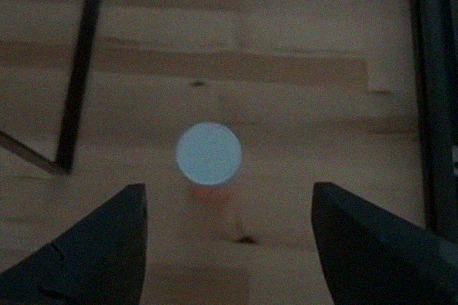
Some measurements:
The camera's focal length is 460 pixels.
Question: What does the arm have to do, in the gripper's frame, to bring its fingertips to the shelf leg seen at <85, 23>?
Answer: 7.7 centimeters left, 1.4 centimeters up and 18.8 centimeters forward, relative to the hand.

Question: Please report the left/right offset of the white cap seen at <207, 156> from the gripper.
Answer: Close to 0.5 centimeters left.

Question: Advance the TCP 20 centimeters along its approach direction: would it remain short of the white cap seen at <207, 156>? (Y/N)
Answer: N

